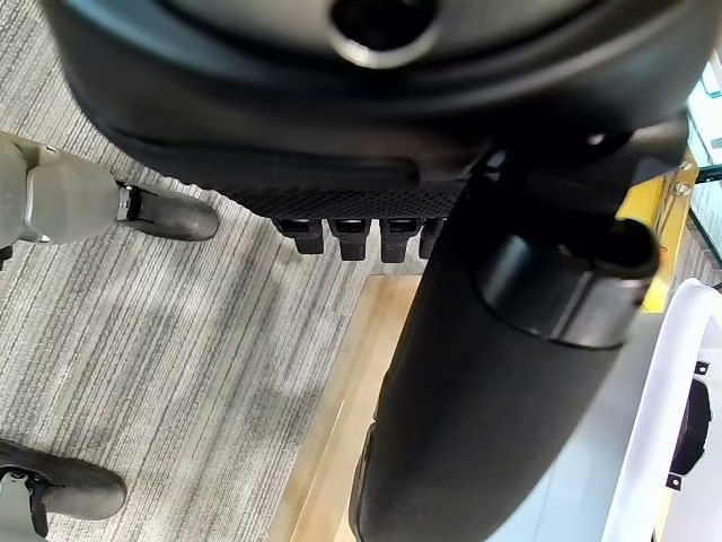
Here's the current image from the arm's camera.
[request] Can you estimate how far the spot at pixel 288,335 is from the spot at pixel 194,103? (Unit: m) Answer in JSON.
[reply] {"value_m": 0.559}
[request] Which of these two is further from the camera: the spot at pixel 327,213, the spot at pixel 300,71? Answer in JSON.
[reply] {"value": "spot at pixel 327,213"}
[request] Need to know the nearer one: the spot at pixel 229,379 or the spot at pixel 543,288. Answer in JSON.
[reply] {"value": "spot at pixel 543,288"}
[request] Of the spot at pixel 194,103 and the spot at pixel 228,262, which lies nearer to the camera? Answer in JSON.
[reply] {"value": "spot at pixel 194,103"}
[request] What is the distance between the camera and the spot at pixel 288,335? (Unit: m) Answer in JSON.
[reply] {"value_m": 0.586}
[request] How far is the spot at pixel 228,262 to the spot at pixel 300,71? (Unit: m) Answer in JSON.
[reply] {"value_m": 0.534}
